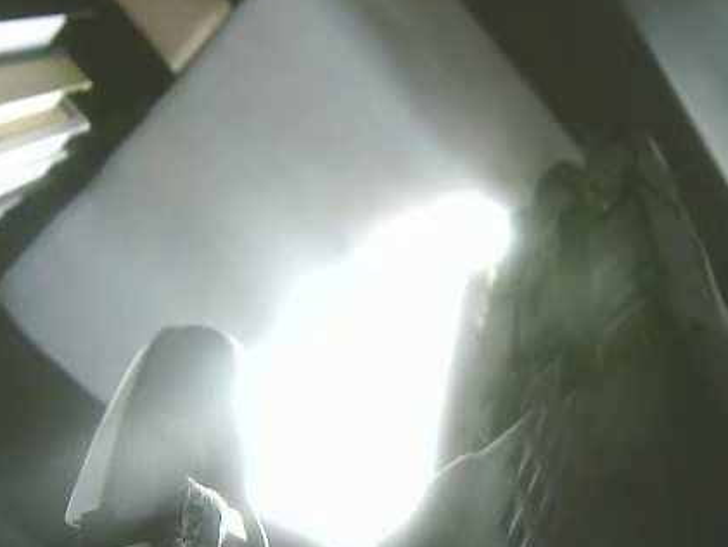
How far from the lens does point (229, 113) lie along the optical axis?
0.452m

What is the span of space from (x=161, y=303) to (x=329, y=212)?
0.196 m

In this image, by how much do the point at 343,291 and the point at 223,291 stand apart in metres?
0.109

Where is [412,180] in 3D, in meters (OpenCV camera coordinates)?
(0.036, -0.066, 0.422)

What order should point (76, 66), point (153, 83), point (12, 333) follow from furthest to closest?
point (12, 333) > point (153, 83) > point (76, 66)

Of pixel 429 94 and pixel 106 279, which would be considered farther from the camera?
pixel 106 279

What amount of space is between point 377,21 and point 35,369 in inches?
19.99

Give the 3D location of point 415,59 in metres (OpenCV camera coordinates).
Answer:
(0.036, -0.141, 0.399)

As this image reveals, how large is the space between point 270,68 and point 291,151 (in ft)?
0.180

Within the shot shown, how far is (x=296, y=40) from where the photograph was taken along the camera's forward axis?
409 millimetres

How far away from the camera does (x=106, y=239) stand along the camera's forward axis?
0.549 metres

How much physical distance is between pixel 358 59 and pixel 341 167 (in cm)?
7.3

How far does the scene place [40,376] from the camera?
65.5 centimetres

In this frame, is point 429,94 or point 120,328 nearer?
point 429,94

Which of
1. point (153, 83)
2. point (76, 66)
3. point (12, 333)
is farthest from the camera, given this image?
point (12, 333)

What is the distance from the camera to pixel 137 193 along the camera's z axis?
51.5 centimetres

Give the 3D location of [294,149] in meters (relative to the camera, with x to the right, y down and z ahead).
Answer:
(-0.047, -0.088, 0.443)

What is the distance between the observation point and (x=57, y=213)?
559mm

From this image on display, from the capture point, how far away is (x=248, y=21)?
1.372ft

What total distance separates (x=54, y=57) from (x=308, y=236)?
0.191m

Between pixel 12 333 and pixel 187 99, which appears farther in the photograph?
pixel 12 333

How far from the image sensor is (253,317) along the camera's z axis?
0.522 meters

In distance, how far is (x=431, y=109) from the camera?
15.92 inches
